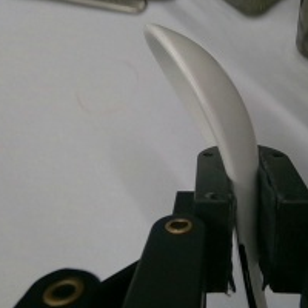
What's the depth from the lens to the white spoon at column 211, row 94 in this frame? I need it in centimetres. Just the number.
9.0
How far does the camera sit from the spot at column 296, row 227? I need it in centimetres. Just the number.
6.9
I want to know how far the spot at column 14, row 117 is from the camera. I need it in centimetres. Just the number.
22.0
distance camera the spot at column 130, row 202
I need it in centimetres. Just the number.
17.2
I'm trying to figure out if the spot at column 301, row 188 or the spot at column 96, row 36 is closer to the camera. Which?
spot at column 301, row 188
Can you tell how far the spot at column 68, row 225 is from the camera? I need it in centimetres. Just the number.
17.8
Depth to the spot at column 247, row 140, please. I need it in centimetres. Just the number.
8.9
